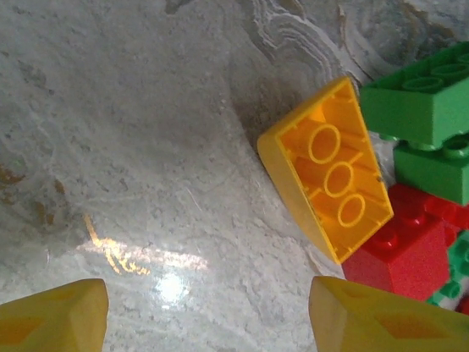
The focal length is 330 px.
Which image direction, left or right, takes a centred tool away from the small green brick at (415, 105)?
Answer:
Left.
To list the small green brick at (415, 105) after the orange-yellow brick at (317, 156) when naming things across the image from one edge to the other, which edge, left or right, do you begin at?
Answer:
Left.
